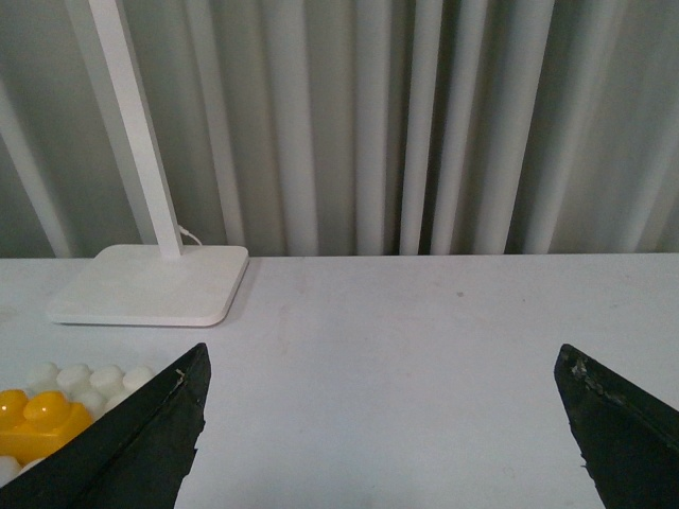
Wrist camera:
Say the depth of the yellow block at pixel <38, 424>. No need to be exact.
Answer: 30 cm
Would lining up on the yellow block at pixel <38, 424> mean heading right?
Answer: no
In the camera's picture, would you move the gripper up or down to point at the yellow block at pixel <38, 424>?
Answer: down
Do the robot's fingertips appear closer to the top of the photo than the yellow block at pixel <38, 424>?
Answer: yes
